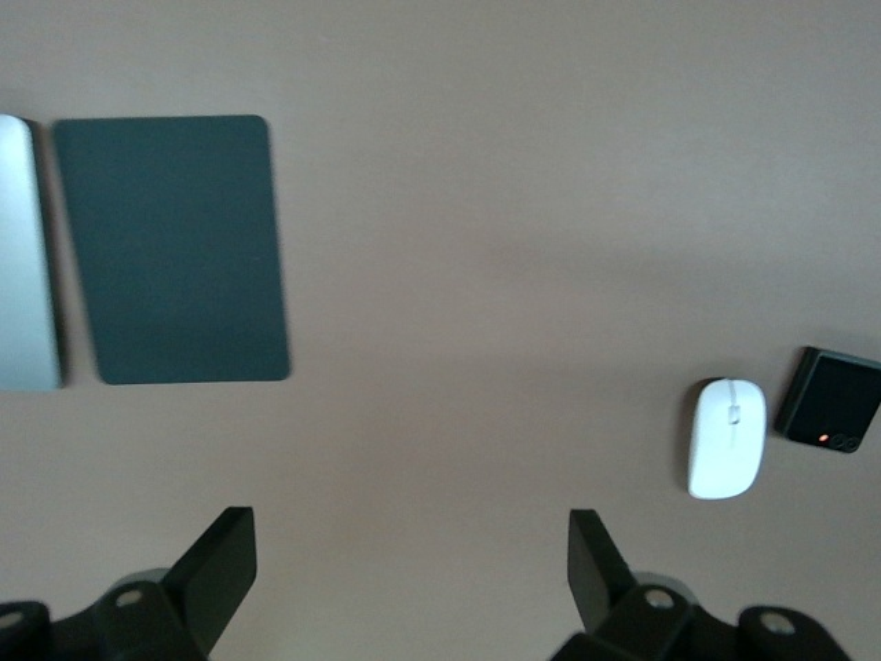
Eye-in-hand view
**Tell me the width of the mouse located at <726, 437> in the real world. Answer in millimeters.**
Something like 65 mm.

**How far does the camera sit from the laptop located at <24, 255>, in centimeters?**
Looks like 40.6 cm.

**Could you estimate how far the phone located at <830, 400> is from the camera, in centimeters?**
Looks like 45.4 cm.

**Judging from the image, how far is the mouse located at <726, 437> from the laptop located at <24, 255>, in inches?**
I'd say 22.9 in.

